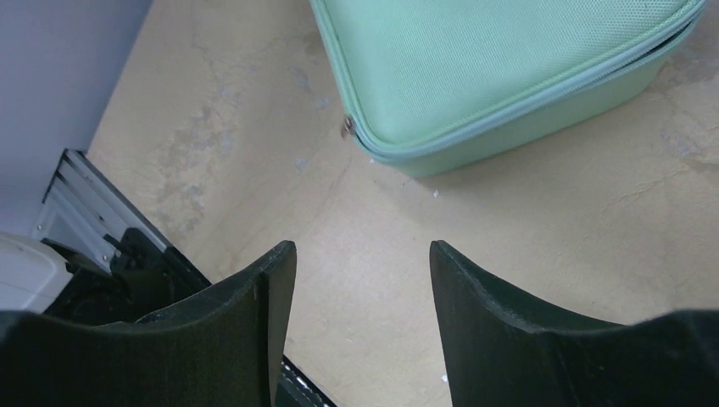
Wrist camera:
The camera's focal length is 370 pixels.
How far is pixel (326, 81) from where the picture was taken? Roughly 39 centimeters
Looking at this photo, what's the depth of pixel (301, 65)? Roughly 40 centimeters
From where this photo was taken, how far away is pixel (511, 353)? Roughly 7 centimeters
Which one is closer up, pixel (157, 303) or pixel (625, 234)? Pixel (625, 234)
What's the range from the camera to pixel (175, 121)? Roughly 47 centimeters
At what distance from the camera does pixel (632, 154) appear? Roughly 28 centimeters
